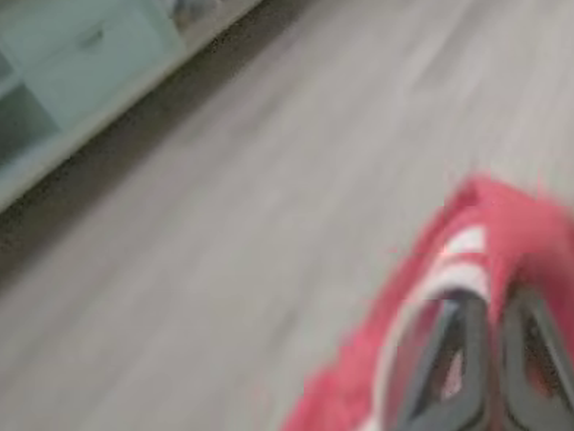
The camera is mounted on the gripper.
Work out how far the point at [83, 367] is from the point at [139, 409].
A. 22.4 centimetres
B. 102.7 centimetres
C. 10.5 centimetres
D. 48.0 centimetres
A
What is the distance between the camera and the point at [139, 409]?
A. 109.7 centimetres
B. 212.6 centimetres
A
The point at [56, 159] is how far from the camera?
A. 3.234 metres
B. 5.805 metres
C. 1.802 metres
C
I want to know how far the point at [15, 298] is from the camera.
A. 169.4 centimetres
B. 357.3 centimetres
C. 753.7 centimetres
A
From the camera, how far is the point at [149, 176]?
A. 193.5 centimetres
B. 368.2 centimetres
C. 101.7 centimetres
A
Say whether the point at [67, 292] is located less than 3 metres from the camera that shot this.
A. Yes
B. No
A
